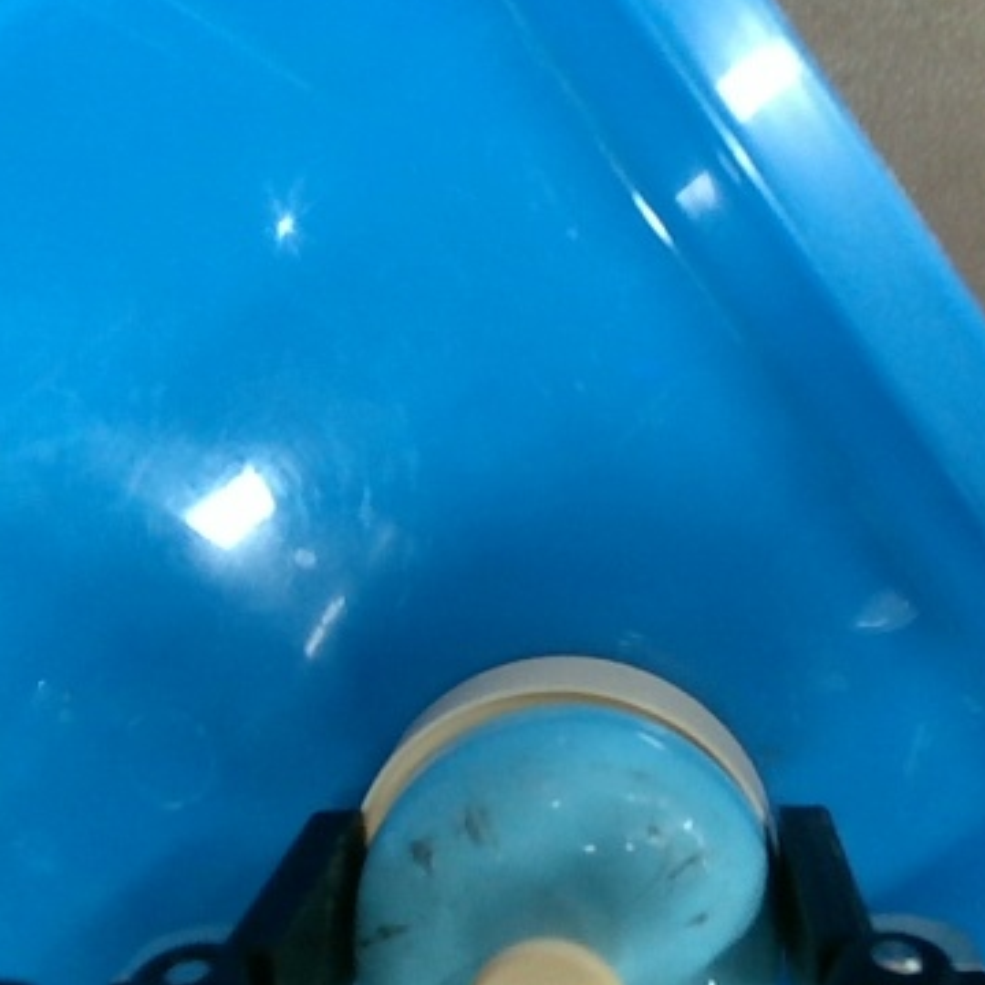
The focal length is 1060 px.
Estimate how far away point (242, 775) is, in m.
0.17
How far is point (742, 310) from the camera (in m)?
0.16
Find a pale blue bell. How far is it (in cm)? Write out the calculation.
Pixel: (565, 887)
Edge pixels: (359, 887), (770, 887)
Span in the image = 770 − 359 = 411 px
Actual span ≈ 5.2 cm
Distance from the camera = focal length × actual span ÷ span in the image = 1060 × 5.2 ÷ 411 = 13.4 cm
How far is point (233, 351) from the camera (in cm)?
16.2
